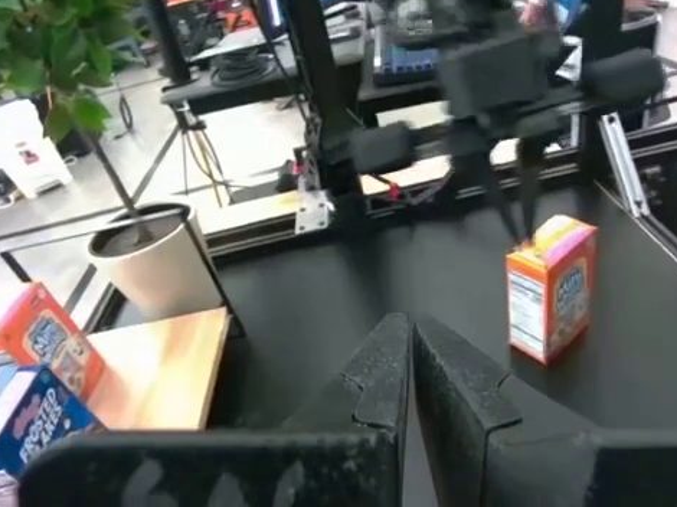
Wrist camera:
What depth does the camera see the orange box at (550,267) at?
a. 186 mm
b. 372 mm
b.
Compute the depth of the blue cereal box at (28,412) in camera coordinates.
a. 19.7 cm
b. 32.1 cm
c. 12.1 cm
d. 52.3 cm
b.
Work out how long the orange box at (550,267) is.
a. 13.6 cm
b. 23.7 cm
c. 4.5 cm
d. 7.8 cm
a.
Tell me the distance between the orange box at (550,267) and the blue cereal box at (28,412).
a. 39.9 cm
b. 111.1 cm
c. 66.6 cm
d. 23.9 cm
a.
